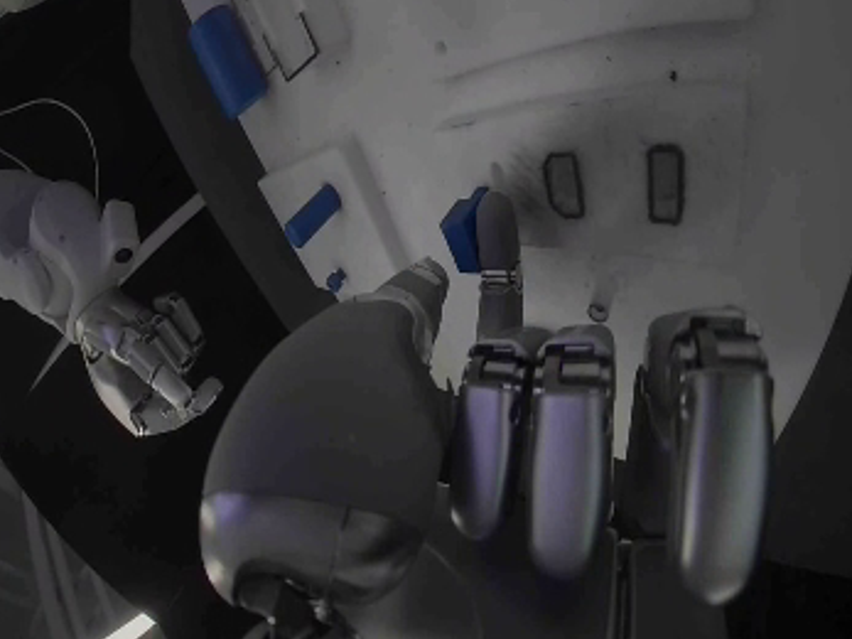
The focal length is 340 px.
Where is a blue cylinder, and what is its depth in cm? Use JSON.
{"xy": [325, 202], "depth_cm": 20.4}
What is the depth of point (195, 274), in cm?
124.8
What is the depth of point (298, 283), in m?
0.452
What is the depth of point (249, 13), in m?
0.149
